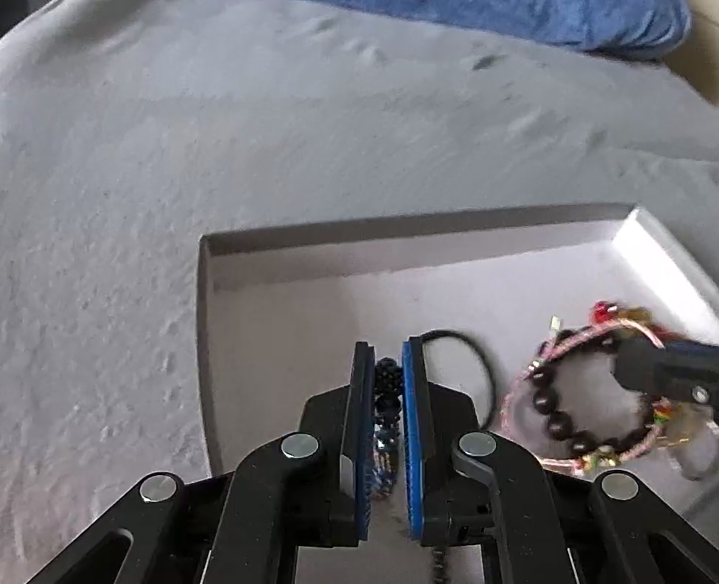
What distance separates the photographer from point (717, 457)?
0.616 ft

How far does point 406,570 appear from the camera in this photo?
0.15 metres

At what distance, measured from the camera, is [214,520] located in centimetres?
7.1

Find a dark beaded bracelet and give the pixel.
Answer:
(387, 384)

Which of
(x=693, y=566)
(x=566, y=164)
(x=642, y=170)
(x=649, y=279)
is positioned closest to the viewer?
(x=693, y=566)

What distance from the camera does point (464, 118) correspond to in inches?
16.47

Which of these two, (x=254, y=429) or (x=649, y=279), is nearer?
(x=254, y=429)

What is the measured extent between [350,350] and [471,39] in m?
0.67

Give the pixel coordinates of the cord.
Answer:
[522,391]

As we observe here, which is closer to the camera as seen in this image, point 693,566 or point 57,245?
point 693,566

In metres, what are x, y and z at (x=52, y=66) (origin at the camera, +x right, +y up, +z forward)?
(-0.325, 0.220, 0.356)

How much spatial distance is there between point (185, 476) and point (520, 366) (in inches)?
6.48

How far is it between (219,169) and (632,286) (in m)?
0.30

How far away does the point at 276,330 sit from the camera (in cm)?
21.7

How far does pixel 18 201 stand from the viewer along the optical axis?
0.782ft

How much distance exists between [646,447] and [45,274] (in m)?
0.32

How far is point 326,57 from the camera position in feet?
1.56

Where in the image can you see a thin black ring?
(478, 351)

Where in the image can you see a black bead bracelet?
[564, 424]

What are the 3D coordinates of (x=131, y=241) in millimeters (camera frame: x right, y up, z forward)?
(-132, 26, 242)

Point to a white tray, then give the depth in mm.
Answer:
[427,257], 255 mm

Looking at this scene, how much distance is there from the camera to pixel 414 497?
0.244 ft
